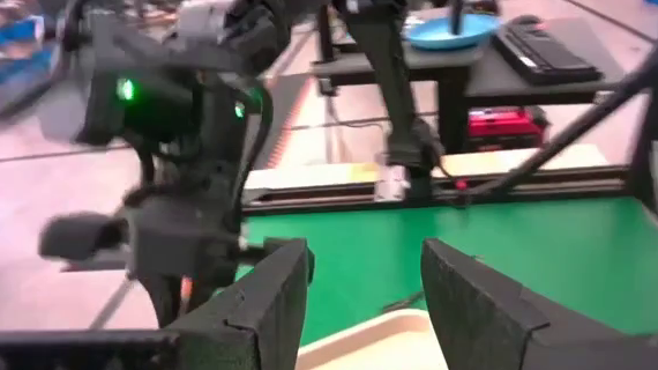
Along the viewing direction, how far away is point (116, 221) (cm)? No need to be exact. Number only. 27
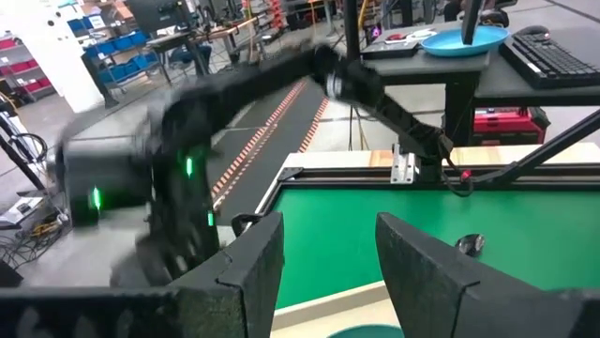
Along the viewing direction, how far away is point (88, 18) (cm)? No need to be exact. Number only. 457
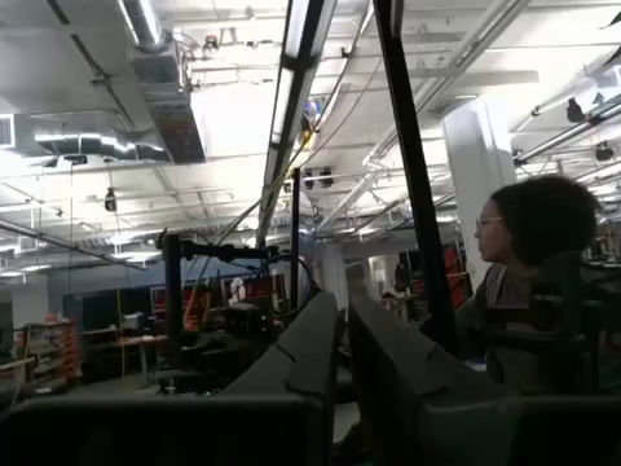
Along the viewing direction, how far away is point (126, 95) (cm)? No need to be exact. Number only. 294
